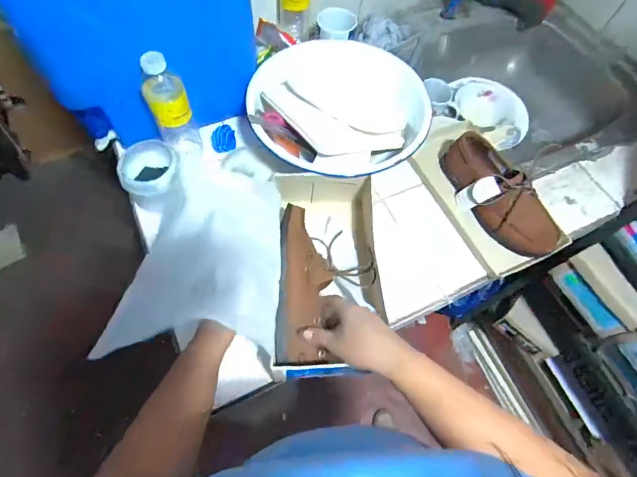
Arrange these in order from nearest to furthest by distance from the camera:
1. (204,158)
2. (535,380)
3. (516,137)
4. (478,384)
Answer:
(204,158)
(516,137)
(535,380)
(478,384)

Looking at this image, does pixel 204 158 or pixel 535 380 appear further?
pixel 535 380

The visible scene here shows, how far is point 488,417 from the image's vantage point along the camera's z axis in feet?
1.195

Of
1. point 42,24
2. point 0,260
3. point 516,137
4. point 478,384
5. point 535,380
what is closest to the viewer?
point 42,24

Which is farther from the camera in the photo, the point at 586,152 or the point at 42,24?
the point at 586,152

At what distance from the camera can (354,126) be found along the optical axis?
2.325ft

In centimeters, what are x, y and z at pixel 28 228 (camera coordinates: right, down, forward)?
(-127.0, -4.5, 165.7)

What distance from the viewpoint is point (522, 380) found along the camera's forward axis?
1.181m

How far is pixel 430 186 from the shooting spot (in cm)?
69.6

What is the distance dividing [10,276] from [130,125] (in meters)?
1.394

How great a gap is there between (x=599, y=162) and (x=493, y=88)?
0.378m

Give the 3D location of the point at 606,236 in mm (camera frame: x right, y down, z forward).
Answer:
(562, -5, 741)

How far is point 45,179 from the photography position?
5.608ft

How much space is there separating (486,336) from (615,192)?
70.1 centimetres

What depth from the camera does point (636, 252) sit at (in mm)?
710

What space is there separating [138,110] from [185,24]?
15.6 centimetres

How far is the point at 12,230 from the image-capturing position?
1604 mm

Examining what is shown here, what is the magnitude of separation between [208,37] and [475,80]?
28.98 inches

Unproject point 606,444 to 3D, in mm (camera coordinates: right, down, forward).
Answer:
(756, 541, 993)

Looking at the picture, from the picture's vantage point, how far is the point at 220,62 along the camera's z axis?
65.1cm

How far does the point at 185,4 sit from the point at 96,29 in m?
0.135

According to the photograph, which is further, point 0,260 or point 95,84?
point 0,260

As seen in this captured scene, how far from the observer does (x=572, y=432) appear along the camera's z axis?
3.500 ft
